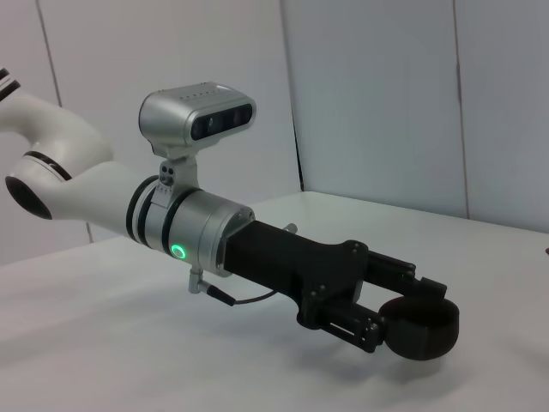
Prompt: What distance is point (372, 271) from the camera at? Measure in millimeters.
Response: 368 millimeters

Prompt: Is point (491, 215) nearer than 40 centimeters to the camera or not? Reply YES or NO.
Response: NO

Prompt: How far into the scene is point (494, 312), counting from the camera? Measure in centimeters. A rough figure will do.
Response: 44 centimeters

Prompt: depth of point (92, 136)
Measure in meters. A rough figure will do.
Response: 0.45 meters

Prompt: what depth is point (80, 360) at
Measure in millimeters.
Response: 447 millimeters

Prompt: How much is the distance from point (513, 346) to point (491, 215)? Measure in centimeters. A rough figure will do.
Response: 33 centimeters

